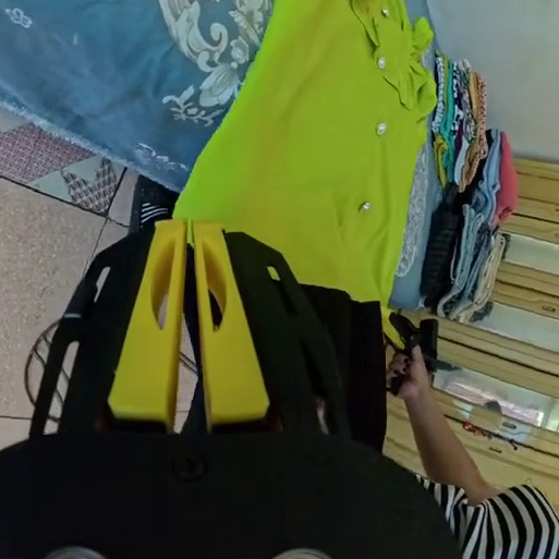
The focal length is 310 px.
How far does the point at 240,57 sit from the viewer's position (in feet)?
0.672

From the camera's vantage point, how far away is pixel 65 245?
60.8 cm

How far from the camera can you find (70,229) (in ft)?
1.982

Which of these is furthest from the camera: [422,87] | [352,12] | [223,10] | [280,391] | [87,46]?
[422,87]

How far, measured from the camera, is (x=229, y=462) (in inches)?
2.08

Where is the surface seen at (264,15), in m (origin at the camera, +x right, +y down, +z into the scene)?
(0.002, -0.236, 0.215)

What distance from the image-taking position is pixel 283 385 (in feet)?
0.241

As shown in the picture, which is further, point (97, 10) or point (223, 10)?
point (223, 10)

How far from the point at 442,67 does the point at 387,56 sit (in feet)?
2.346

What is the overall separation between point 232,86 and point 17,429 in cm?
105.6

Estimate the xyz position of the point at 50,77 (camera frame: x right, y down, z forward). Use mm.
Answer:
(-187, -172, 172)

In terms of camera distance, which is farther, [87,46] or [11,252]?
[11,252]

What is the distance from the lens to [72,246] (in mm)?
624

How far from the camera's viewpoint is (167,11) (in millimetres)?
144

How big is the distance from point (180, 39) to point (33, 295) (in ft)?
2.317

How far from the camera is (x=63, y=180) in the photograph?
0.550 meters

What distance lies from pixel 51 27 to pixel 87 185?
0.581 metres

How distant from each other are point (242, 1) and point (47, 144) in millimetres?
569

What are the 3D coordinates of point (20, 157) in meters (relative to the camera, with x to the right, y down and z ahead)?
(-0.536, -0.251, 0.449)

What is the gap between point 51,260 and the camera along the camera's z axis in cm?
59.1

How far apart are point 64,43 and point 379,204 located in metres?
0.523

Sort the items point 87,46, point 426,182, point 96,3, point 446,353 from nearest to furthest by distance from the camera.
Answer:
point 96,3 → point 87,46 → point 426,182 → point 446,353
